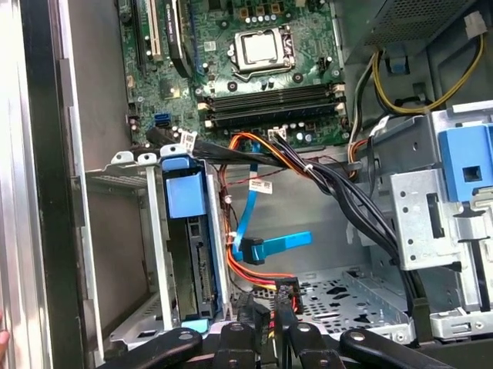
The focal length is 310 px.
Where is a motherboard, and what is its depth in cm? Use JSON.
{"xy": [218, 68], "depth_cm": 34.6}
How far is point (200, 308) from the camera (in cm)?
19.8
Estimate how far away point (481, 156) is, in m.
0.184
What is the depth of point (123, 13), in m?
0.345
